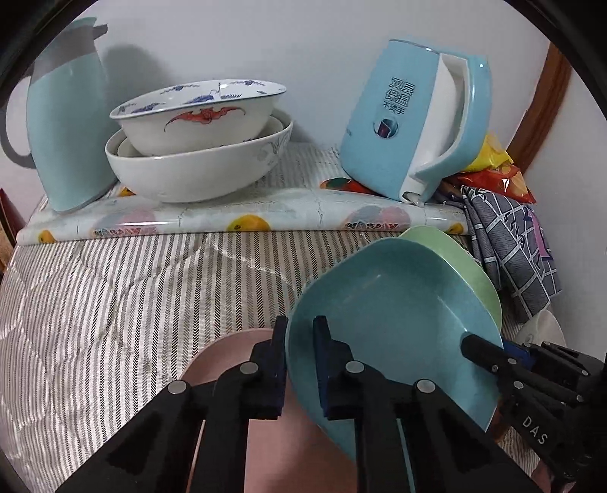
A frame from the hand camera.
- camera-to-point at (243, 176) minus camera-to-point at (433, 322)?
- The depth offset of the point at (243, 176) relative to the point at (433, 322) is 0.031 meters.
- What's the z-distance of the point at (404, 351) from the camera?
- Measured from the camera, the point at (404, 351) is 0.134 meters away.
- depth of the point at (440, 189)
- The point at (440, 189) lies at roughly 0.299 meters from the camera.
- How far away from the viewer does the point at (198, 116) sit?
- Measured from the camera, the point at (198, 116) is 0.129 meters away.
